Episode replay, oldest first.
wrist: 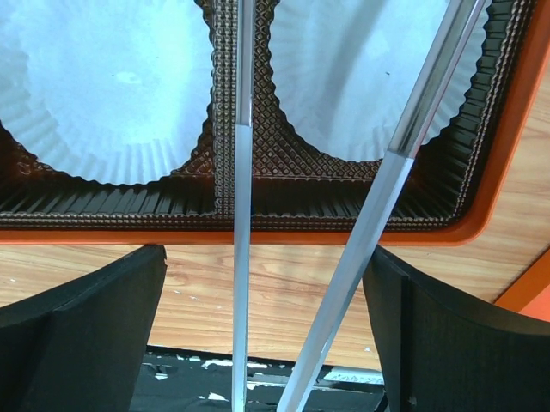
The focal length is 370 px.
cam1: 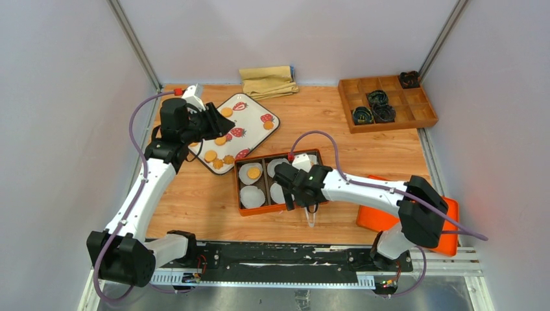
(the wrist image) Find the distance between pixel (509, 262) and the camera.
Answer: 24 cm.
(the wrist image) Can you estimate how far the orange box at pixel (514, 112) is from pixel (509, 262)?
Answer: 14 cm.
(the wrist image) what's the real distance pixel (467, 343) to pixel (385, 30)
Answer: 14 cm.
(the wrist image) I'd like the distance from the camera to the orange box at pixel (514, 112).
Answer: 14 cm.
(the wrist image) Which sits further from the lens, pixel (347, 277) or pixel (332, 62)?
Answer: Pixel (332, 62).
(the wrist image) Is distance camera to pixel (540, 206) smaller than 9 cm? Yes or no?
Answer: No.
